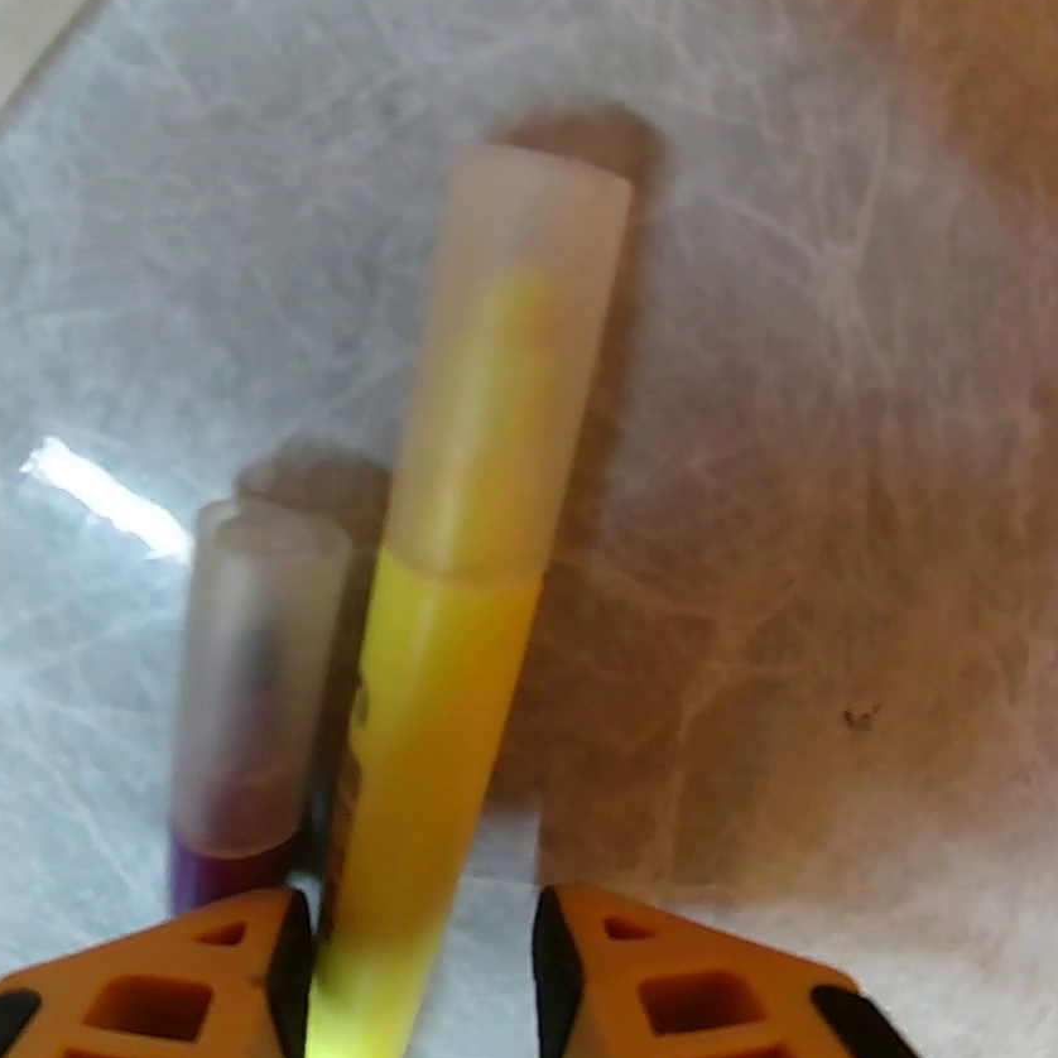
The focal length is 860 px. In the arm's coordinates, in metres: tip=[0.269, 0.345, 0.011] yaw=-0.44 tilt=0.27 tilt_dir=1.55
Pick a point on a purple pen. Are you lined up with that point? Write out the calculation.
Purple pen: at (230, 866)
Going straight down, the gripper lands at: (422, 900)
Gap right in the image: about -0.022 m
Gap up in the image: about 0.005 m
Image right, in the arm's axes = (cos(yaw), sin(yaw)) = (cos(-0.44), sin(-0.44)) = (0.905, -0.426)
Image up, in the arm's axes = (-sin(yaw), cos(yaw)) = (0.426, 0.905)
Move = gap right * image right + gap up * image up = -0.022 * (0.905, -0.426) + 0.005 * (0.426, 0.905) = (-0.018, 0.014) m
New position = tip + move = (0.269, 0.345) + (-0.018, 0.014) = (0.251, 0.359) m
Distance to move = sqrt((-0.018)^2 + 0.014^2) = 0.023 m
Lined up (within 0.02 m)? 0.023 >= 0.02, so no
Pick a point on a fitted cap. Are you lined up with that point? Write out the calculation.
Fitted cap: at (506, 364)
Going straight down, the gripper lands at: (422, 900)
Gap right in the image: about 0.008 m
Gap up in the image: about 0.061 m
Image right, in the arm's axes = (cos(yaw), sin(yaw)) = (cos(-0.44), sin(-0.44)) = (0.905, -0.426)
Image up, in the arm's axes = (-sin(yaw), cos(yaw)) = (0.426, 0.905)
Move = gap right * image right + gap up * image up = 0.008 * (0.905, -0.426) + 0.061 * (0.426, 0.905) = (0.033, 0.052) m
New position = tip + move = (0.269, 0.345) + (0.033, 0.052) = (0.302, 0.397) m
Distance to move = sqrt(0.033^2 + 0.052^2) = 0.062 m
Lined up (within 0.02 m)? 0.062 >= 0.02, so no
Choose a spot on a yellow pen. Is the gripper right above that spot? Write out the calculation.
Yellow pen: at (432, 768)
Going straight down, the gripper lands at: (422, 900)
Gap right in the image: about 0.001 m
Gap up in the image: about 0.024 m
Image right, in the arm's axes = (cos(yaw), sin(yaw)) = (cos(-0.44), sin(-0.44)) = (0.905, -0.426)
Image up, in the arm's axes = (-sin(yaw), cos(yaw)) = (0.426, 0.905)
Move = gap right * image right + gap up * image up = 0.001 * (0.905, -0.426) + 0.024 * (0.426, 0.905) = (0.011, 0.021) m
New position = tip + move = (0.269, 0.345) + (0.011, 0.021) = (0.280, 0.366) m
Distance to move = sqrt(0.011^2 + 0.021^2) = 0.024 m
Lined up (within 0.02 m)? 0.024 >= 0.02, so no
